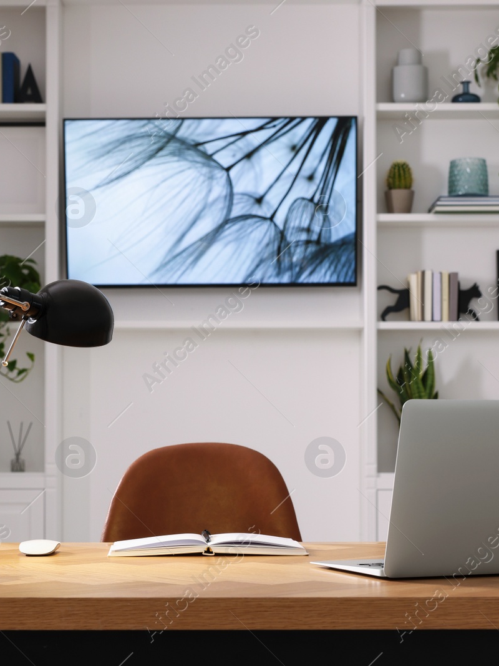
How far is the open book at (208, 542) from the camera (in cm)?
147.6
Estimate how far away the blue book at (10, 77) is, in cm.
331.4
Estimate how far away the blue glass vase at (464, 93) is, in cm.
331.1
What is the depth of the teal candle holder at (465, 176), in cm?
324.2
